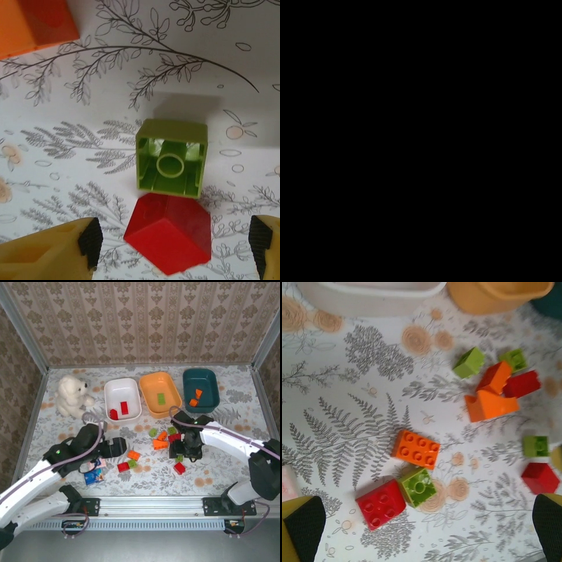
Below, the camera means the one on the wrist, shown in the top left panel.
### Along the approach direction, how far must the gripper still advance to reach the upturned green block at [171, 156] in millimetres? Tell me briefly.
29 mm forward.

### Follow the gripper's pointing line: does it get within 50 mm of the red wedge at [170, 233]? Return a boolean.
true

### the move, not forward, that aims the claw at the upturned green block at [171, 156] in millimetres? Reply in plain English.
2 mm to the left and 16 mm up to line up with the upturned green block at [171, 156].

